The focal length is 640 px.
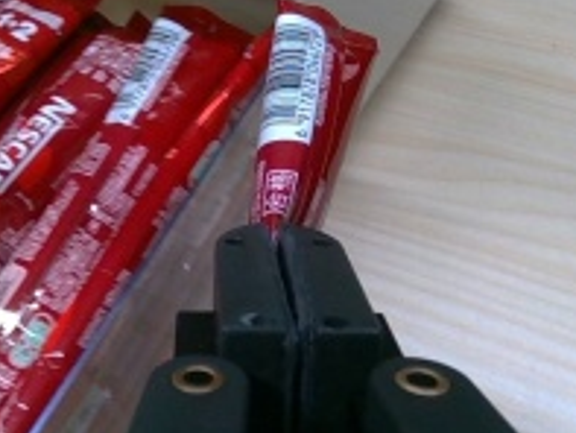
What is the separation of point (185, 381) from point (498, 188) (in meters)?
0.19

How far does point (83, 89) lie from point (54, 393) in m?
0.09

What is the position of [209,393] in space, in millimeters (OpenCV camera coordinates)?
(-9, 19, 67)

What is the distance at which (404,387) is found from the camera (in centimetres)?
7.0

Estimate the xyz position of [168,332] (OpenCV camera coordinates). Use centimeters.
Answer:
(-3.2, 3.1, 16.8)

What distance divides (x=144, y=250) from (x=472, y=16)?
8.41 inches

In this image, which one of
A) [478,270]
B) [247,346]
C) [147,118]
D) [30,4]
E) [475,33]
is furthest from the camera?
[475,33]

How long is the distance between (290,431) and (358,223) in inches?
6.17

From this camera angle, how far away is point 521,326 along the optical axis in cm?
20.8

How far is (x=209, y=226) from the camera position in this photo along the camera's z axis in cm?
16.6

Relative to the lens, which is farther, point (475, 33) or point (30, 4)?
point (475, 33)

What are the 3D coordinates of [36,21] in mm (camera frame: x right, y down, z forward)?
(-76, -59, 184)

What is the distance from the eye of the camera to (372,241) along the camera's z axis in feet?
0.74

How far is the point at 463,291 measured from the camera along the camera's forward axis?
0.21m

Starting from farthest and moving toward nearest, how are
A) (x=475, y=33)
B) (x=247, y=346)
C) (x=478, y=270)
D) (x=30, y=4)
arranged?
(x=475, y=33), (x=478, y=270), (x=30, y=4), (x=247, y=346)

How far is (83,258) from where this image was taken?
0.14m

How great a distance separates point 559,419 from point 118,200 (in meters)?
0.14

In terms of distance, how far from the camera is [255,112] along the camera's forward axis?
0.537ft

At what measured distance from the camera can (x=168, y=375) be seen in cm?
7.0

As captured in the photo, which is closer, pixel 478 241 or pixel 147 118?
pixel 147 118

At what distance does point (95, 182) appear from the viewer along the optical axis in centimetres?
15.2

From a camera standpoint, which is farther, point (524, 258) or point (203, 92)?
point (524, 258)

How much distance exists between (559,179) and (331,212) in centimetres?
8.2
